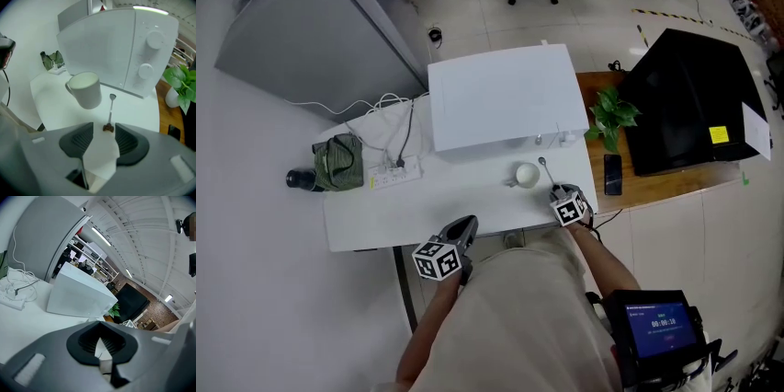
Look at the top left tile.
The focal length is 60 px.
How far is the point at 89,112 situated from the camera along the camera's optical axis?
0.603 ft

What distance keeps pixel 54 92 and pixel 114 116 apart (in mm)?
308

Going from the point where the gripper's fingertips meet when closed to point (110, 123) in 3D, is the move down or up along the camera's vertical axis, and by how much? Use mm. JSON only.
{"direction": "down", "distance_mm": 21}

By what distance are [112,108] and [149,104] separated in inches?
5.57

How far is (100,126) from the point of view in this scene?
15.2 centimetres

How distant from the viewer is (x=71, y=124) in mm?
163

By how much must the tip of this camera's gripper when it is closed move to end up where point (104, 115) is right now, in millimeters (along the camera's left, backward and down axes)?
(-16, -62, 3)

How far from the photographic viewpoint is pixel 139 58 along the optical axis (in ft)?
0.342

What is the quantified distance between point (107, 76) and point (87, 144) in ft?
0.694

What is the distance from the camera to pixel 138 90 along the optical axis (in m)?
0.171

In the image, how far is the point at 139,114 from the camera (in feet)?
0.508

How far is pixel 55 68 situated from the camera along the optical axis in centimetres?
41.3

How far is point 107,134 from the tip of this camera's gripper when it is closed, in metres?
0.058

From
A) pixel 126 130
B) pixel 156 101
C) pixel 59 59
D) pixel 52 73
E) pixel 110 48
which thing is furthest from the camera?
pixel 59 59

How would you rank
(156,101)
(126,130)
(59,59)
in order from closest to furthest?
(126,130) → (156,101) → (59,59)

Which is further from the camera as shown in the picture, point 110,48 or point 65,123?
point 65,123

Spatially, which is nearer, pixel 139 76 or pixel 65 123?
pixel 139 76

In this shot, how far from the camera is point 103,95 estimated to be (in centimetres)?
22.0

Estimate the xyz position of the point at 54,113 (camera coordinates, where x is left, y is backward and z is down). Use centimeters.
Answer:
(16.5, -19.4, 5.9)

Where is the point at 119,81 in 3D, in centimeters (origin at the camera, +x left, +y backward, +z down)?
(-7.7, -19.3, -5.7)

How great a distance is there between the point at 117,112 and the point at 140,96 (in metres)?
0.122

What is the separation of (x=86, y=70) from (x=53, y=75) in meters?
0.371

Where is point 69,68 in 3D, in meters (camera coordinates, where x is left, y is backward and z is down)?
(0.171, -0.304, -0.175)

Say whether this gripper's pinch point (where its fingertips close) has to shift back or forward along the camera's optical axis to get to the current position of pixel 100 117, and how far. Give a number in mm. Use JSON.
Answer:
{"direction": "forward", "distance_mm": 60}

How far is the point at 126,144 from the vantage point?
64 mm

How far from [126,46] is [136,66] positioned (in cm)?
5.8

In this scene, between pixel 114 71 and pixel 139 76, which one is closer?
pixel 139 76
